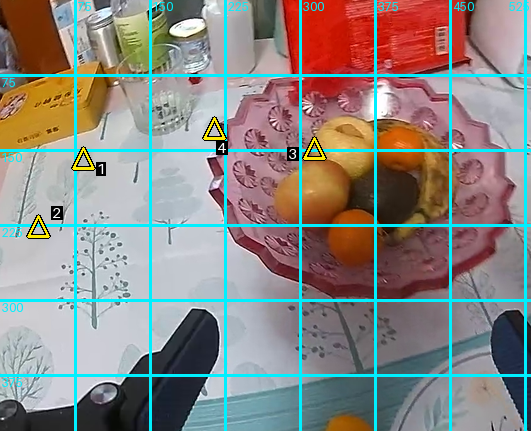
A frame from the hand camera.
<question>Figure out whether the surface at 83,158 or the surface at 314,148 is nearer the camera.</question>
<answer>The surface at 314,148.</answer>
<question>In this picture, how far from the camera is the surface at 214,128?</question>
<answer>468mm.</answer>
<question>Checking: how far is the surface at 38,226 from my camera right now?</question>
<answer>404mm.</answer>
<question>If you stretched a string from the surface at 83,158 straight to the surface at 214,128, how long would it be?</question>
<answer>176mm.</answer>
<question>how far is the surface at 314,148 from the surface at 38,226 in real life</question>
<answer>330mm.</answer>
